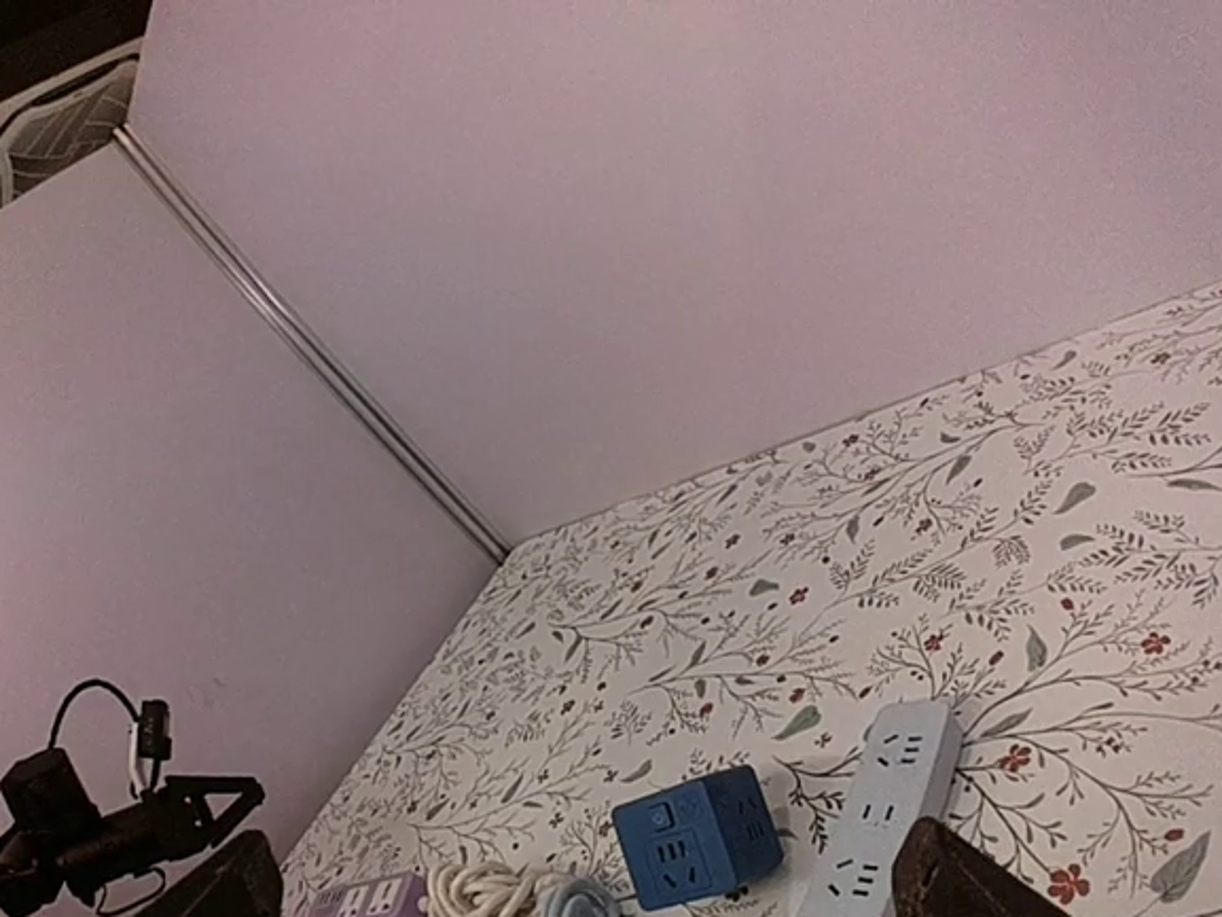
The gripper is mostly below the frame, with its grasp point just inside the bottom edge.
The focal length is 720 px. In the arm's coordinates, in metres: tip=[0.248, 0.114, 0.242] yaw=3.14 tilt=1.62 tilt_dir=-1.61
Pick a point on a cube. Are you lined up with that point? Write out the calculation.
Cube: at (697, 841)
Where the gripper would land if lowered straight down: below the image
Offset right in the image ~ -0.076 m
Offset up in the image ~ 0.169 m
Image right, in the arm's axes = (cos(yaw), sin(yaw)) = (cos(3.14), sin(3.14)) = (-1.000, 0.002)
Image up, in the arm's axes = (-sin(yaw), cos(yaw)) = (-0.002, -1.000)
Move = offset right * image right + offset up * image up = -0.076 * (-1.000, 0.002) + 0.169 * (-0.002, -1.000) = (0.076, -0.169) m
Goal = tip + move = (0.248, 0.114) + (0.076, -0.169) = (0.324, -0.055) m
Length of the move = sqrt(0.076**2 + (-0.169)**2) = 0.185 m
Lined up (within 0.02 m)? 0.185 >= 0.02, so no
